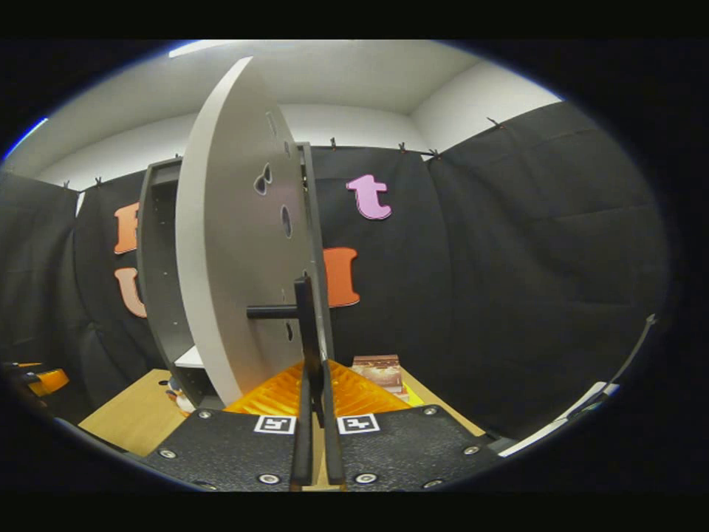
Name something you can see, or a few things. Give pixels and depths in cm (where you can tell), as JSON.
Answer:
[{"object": "small brown box", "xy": [379, 369], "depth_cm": 80.1}, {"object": "door", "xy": [238, 258]}]

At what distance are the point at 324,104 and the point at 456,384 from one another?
2570 millimetres

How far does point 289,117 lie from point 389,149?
3.123 feet

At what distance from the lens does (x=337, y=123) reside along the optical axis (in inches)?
62.21

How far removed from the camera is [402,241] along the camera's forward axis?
1.148 metres

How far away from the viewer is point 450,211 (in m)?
1.198

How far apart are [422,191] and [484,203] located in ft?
1.147

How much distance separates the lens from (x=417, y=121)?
1748mm

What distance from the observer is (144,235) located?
384mm

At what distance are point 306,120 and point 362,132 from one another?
46.9 centimetres

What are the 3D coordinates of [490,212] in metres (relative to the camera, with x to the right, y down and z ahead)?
(0.684, -0.295, 0.993)

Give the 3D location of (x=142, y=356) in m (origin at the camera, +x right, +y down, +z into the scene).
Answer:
(-1.071, 0.541, 0.747)

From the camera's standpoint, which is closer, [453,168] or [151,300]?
[151,300]

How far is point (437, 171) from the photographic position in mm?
1241

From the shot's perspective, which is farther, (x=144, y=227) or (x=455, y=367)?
(x=455, y=367)

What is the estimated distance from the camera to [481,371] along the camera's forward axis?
3.349 feet

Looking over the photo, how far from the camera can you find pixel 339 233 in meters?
1.075

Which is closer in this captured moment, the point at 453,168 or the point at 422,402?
the point at 422,402
